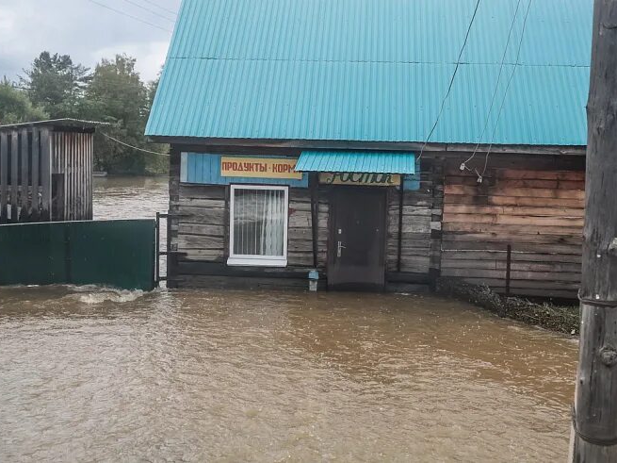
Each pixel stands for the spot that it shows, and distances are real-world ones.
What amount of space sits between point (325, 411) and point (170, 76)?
891 cm

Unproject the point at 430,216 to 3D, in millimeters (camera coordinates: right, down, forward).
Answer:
(2375, -292, 12733)

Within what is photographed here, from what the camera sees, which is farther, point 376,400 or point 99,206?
point 99,206

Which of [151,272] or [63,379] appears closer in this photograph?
[63,379]

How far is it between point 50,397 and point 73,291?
559 cm

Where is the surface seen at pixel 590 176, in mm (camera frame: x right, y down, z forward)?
(1524, -296, 3531)

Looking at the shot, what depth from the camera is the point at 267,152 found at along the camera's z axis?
12.8 m

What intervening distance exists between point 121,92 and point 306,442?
200ft

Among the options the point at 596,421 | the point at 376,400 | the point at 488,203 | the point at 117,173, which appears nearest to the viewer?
the point at 596,421

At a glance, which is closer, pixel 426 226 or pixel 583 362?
pixel 583 362

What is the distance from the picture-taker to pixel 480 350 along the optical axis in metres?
9.55

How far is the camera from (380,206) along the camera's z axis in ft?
42.1

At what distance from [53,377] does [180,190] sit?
5.66 metres

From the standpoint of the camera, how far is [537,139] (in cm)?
1226

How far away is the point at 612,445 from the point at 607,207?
4.23 ft

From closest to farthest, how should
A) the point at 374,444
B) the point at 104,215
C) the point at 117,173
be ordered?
the point at 374,444 → the point at 104,215 → the point at 117,173

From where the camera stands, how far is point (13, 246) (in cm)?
1293

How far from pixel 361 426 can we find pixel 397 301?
18.9ft

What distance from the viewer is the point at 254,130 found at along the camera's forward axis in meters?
12.7

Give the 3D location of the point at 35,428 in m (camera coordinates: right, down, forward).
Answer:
(-2.67, 1.93, 6.53)

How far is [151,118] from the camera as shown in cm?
1291

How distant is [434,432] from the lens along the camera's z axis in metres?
6.59

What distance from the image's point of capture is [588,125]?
11.9 feet
